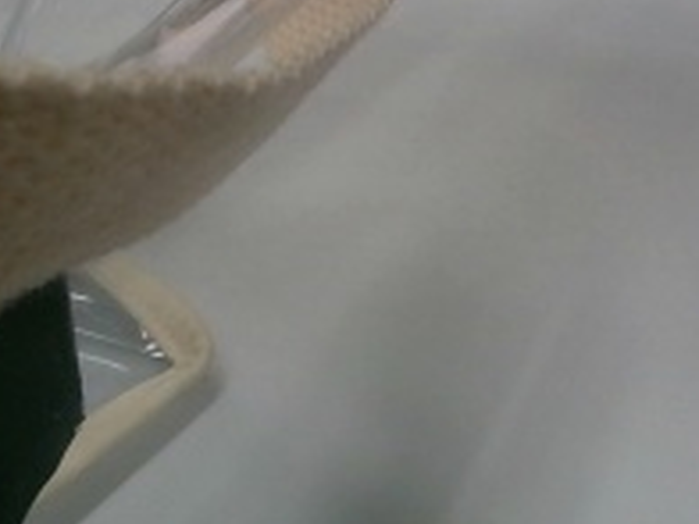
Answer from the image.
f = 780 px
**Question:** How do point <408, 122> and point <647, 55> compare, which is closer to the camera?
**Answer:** Point <408, 122>

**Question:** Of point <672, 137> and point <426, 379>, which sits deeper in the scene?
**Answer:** Point <672, 137>

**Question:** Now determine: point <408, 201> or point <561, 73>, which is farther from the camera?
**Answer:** Point <561, 73>

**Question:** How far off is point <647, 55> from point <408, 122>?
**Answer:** 14.6 cm

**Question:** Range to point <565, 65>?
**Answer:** 32.7 cm

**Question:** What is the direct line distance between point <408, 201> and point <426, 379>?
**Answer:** 7.0 cm

